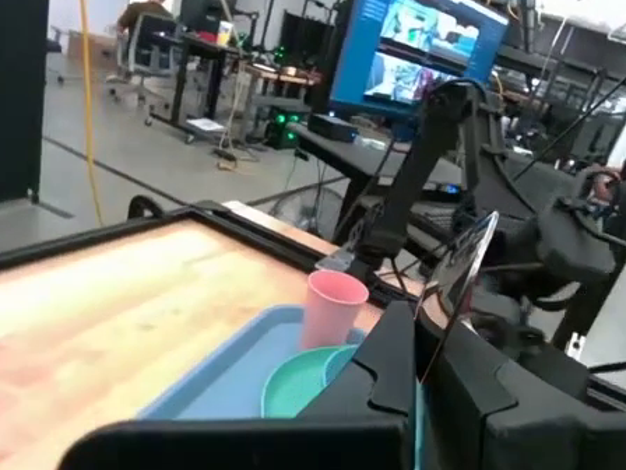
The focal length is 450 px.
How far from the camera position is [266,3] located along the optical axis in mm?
5343

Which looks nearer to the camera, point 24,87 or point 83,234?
point 83,234

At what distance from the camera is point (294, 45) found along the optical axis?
5.46m

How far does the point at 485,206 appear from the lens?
17.56 inches

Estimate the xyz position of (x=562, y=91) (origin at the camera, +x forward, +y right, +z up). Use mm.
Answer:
(4524, 2650, 1528)

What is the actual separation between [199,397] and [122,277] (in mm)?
268

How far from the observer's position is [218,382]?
21.25 inches

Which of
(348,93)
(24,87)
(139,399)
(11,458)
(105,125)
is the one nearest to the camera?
(11,458)

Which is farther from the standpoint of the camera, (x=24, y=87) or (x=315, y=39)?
(x=315, y=39)

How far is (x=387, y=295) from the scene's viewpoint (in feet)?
2.74

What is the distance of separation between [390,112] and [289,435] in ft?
4.89

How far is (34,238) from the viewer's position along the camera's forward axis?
2423 millimetres

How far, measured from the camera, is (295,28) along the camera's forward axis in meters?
5.41

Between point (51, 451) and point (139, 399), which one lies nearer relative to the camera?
point (51, 451)

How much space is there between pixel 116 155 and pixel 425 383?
4031 mm

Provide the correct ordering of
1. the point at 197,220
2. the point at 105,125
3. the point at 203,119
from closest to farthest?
the point at 197,220 → the point at 105,125 → the point at 203,119

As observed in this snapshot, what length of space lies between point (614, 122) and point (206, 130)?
4.38 m

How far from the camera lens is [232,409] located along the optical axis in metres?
0.51

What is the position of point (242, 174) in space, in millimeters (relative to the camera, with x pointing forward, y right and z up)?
(4230, -624, 552)

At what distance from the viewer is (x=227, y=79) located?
5.22 m

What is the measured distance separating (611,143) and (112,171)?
4847 millimetres

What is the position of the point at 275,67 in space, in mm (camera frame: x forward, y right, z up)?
(5218, -402, 1890)

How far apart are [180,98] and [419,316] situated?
512.7cm
